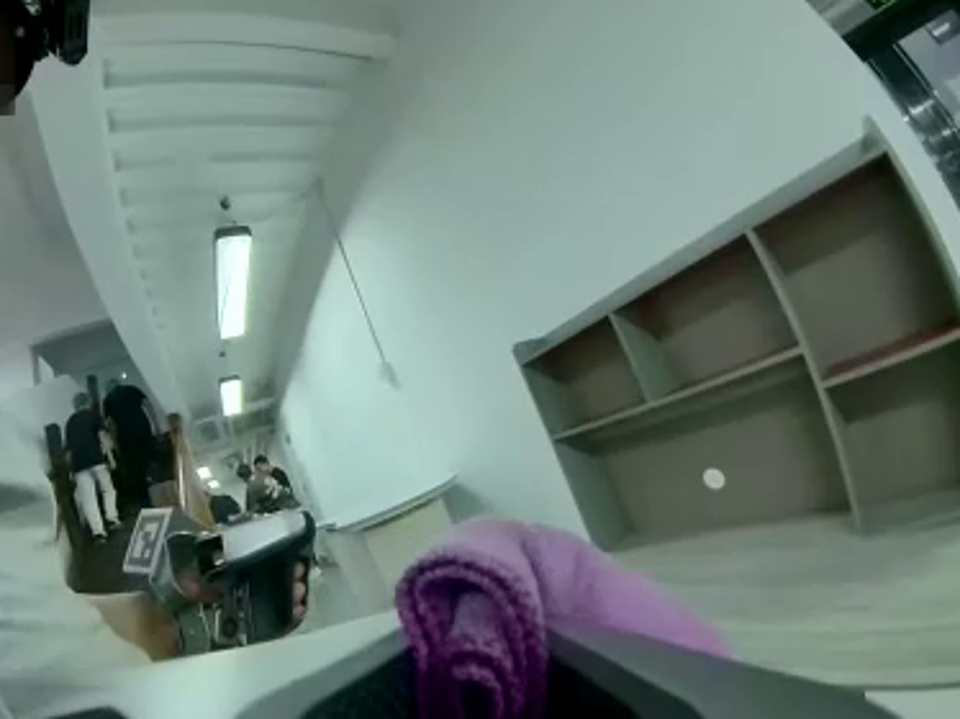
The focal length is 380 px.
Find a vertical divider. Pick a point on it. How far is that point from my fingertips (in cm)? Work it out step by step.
Where the fingertips would meet: at (466, 586), depth ≈ 10.7 cm
Vertical divider: at (653, 373), depth ≈ 77.9 cm
Forward = object depth - fingertip depth = 77.9 - 10.7 = 67.2 cm
Right of the fingertips ≈ 35.0 cm
Down from the fingertips ≈ -11.8 cm
Straight-line distance = √(forward² + right² + down²) = √(67.2² + 35.0² + (-11.8)²) = 76.7 cm
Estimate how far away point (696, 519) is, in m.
0.858
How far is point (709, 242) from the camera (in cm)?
58.5
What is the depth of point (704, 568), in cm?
66.8
